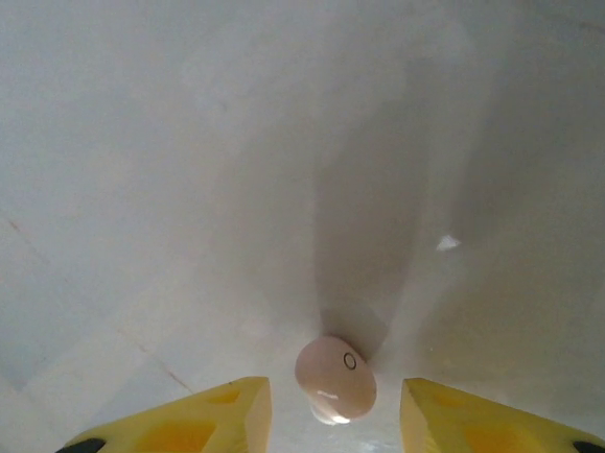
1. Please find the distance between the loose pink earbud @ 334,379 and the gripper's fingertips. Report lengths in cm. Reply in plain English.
About 0.8 cm straight-line.
